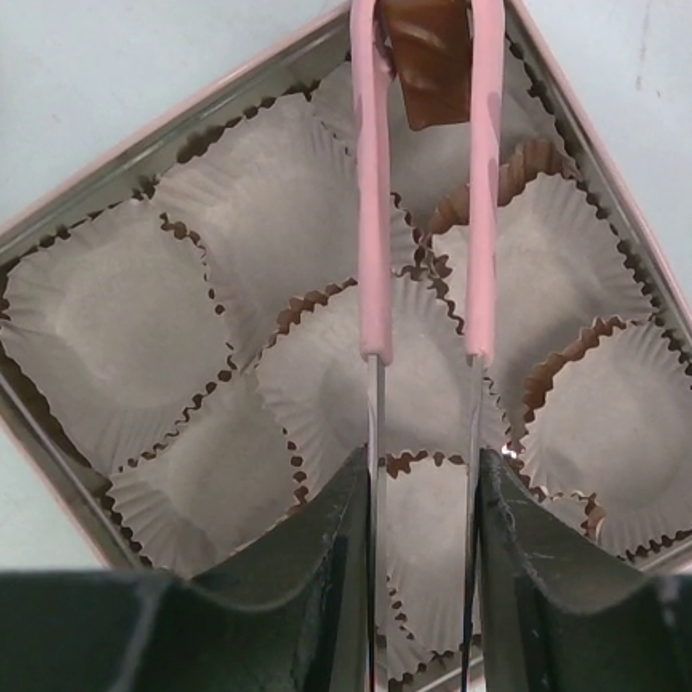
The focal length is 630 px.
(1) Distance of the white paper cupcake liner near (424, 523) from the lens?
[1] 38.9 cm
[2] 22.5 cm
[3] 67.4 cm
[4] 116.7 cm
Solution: 2
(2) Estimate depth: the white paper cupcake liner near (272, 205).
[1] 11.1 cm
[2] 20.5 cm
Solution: 2
